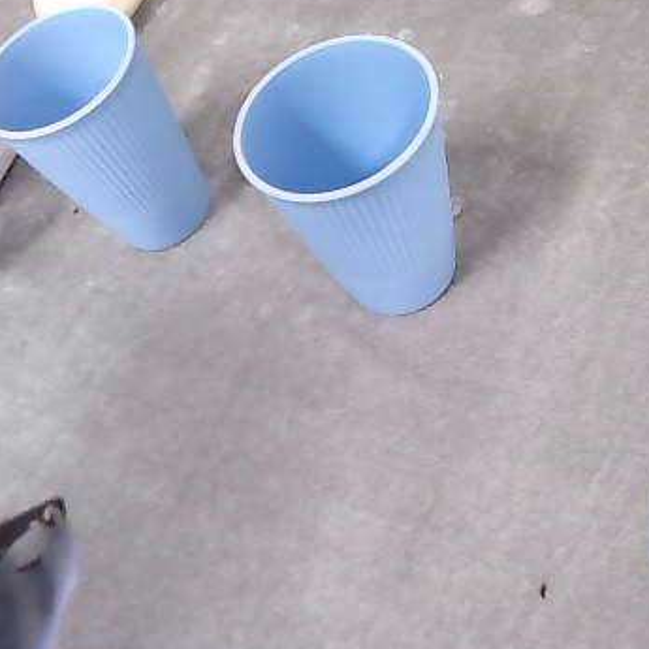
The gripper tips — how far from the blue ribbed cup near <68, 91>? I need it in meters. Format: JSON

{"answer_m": 0.372}

